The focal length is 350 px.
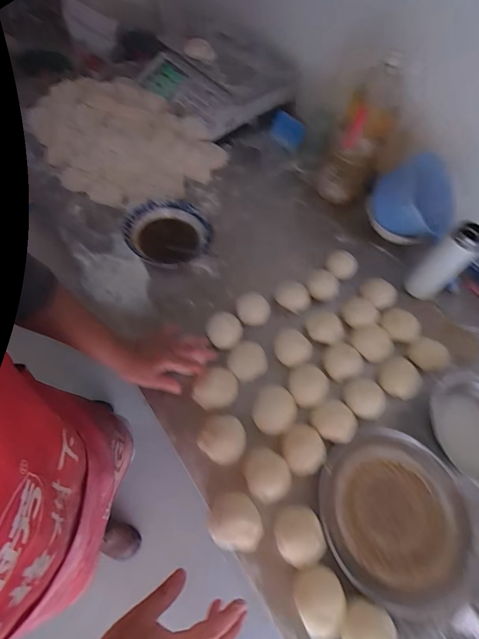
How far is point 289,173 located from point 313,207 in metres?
0.133

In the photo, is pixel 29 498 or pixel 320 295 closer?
pixel 29 498

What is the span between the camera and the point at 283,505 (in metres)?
0.515

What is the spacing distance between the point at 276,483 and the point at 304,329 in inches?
11.55

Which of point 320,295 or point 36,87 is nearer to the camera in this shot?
point 320,295

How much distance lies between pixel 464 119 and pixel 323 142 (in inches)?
11.71

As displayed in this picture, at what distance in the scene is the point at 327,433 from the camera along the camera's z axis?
0.581 metres

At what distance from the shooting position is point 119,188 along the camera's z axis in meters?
0.770

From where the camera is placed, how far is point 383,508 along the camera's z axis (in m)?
0.545

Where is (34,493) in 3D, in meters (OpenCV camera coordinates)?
(-0.177, 0.149, 0.303)

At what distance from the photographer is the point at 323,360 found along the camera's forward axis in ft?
2.224

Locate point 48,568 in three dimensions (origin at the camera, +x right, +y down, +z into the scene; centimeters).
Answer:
(-20.4, 26.5, 37.5)

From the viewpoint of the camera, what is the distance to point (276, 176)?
3.001ft

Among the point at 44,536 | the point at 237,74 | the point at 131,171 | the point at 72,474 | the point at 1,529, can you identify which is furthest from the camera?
the point at 237,74

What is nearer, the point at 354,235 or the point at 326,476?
the point at 326,476

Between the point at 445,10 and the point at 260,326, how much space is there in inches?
32.16

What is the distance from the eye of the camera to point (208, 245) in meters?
0.693

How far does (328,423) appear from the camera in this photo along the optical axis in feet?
1.926

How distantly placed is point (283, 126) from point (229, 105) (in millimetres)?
156

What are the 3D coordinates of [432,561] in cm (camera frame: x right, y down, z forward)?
(28.0, 35.1, 51.2)

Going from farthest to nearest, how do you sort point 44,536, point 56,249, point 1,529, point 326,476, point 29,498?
point 56,249, point 326,476, point 44,536, point 29,498, point 1,529

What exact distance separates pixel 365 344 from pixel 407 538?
318mm

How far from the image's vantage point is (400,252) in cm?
82.0
